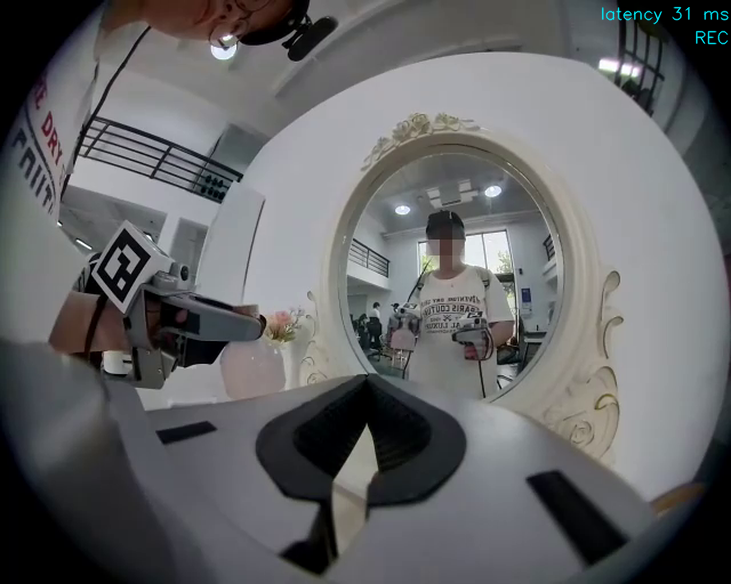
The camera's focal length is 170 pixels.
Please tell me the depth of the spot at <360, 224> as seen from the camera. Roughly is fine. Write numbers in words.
four hundred forty-eight millimetres
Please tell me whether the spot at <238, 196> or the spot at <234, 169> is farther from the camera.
the spot at <234, 169>
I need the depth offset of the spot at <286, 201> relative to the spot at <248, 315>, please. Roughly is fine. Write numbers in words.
five hundred eighty-one millimetres
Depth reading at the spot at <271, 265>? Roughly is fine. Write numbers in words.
six hundred ninety-eight millimetres
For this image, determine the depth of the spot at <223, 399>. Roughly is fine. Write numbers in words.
seven hundred forty-eight millimetres
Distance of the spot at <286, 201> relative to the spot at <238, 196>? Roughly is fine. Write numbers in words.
five hundred six millimetres
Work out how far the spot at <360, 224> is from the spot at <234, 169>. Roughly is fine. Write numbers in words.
four thousand one hundred ninety-three millimetres
